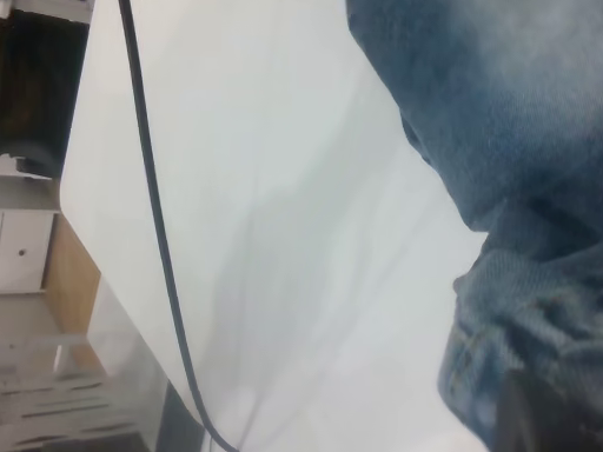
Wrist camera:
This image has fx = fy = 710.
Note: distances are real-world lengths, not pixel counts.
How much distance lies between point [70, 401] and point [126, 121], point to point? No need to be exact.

0.81 m

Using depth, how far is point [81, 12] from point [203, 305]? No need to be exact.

1.28 m

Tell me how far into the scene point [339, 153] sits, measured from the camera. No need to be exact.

0.46 m

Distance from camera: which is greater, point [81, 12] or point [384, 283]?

point [81, 12]

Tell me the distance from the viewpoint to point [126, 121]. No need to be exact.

0.74 m

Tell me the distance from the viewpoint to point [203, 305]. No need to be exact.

0.60 m

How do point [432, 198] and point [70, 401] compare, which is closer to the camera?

point [432, 198]

